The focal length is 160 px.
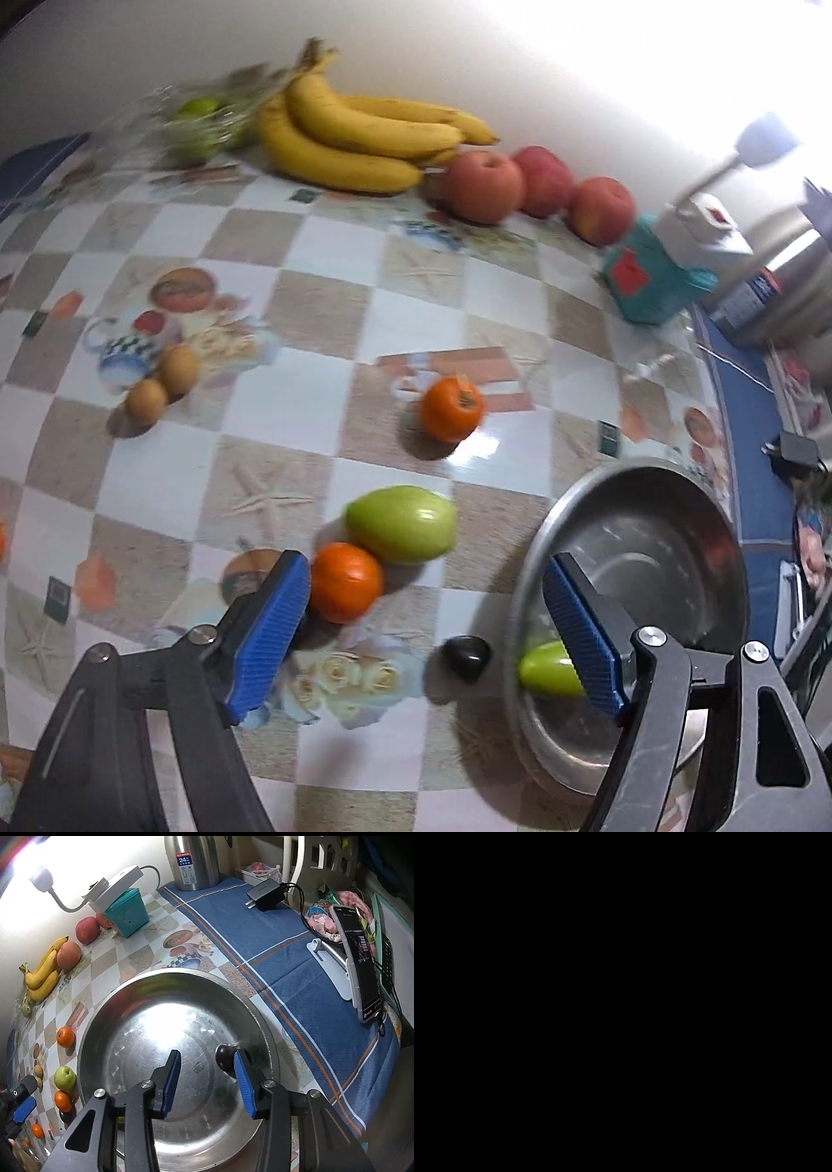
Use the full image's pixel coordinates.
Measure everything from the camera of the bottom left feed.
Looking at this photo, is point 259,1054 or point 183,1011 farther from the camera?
point 183,1011

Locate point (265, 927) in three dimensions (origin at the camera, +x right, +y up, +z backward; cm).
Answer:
(10.3, 15.0, -23.2)

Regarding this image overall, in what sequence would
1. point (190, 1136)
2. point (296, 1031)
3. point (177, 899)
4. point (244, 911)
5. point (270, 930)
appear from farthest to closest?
point (177, 899) → point (244, 911) → point (270, 930) → point (296, 1031) → point (190, 1136)

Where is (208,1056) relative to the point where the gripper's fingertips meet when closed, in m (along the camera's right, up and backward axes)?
(0.002, -0.010, -0.040)

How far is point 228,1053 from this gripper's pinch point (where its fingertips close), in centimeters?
2.6

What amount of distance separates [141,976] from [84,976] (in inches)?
7.62

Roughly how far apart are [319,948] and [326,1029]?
0.453 ft

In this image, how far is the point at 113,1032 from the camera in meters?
0.190

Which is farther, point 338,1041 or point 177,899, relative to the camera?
point 177,899

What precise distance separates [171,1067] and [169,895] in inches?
16.99

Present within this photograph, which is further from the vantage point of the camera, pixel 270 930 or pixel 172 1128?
pixel 270 930

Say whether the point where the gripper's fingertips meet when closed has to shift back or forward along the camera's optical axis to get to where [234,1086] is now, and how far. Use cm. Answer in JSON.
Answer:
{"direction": "forward", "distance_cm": 2.3}

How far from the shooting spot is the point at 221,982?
16.3 cm

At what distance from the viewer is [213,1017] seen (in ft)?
0.603

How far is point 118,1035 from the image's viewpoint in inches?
7.55

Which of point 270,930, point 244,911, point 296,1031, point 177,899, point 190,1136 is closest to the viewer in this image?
point 190,1136

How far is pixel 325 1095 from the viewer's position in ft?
0.418

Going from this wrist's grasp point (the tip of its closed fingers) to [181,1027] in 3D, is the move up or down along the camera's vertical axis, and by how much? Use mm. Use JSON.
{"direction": "up", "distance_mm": 21}

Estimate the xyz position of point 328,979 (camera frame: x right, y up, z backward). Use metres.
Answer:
(0.182, 0.051, -0.182)

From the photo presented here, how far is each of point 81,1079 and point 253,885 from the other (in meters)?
0.544

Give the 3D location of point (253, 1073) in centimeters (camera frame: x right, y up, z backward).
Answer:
(2.8, -3.6, -8.8)

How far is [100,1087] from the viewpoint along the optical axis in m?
0.162

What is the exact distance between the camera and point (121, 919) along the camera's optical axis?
235 millimetres

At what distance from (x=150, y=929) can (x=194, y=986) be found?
0.632 ft

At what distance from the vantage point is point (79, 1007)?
229 millimetres

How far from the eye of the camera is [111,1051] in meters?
0.185

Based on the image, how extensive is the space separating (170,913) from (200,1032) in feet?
0.869
